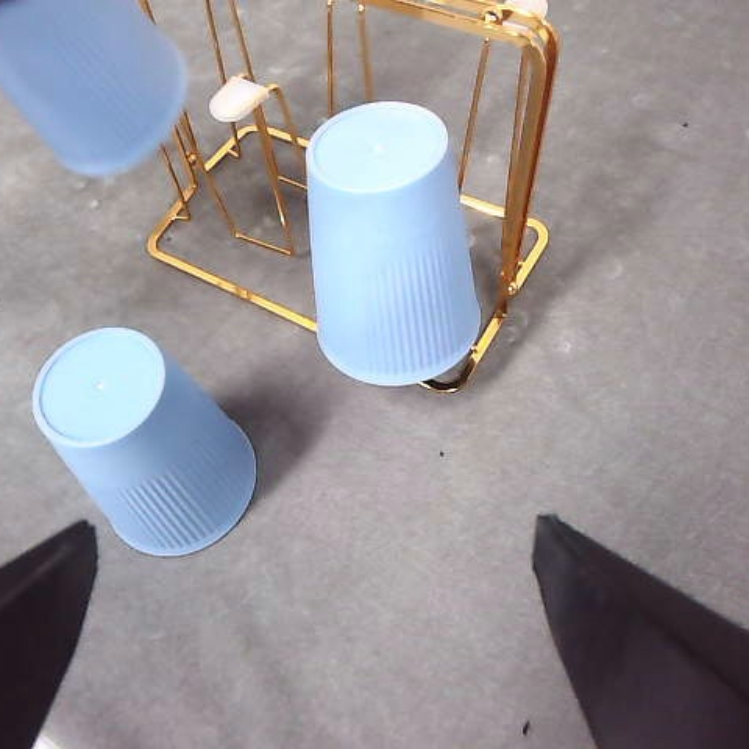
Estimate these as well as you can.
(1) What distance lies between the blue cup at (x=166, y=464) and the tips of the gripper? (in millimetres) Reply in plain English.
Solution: The distance separating the blue cup at (x=166, y=464) from the fingertips is 188 mm.
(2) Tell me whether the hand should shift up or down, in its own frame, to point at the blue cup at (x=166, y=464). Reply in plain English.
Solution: In the gripper's frame, pointing straight at the blue cup at (x=166, y=464) requires the gripper to move down.
